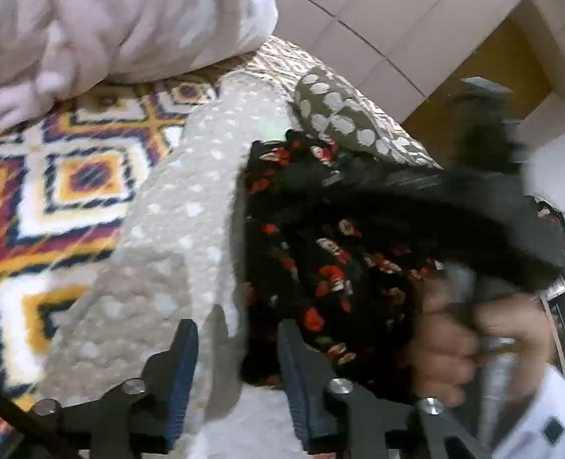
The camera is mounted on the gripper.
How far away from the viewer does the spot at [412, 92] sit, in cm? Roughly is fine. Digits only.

199

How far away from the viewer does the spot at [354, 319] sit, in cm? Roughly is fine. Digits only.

17

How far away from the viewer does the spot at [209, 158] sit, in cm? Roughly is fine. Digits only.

32

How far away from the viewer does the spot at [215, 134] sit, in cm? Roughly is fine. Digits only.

36

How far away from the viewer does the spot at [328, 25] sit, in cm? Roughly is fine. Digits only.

169

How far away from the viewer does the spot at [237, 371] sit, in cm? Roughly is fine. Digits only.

20

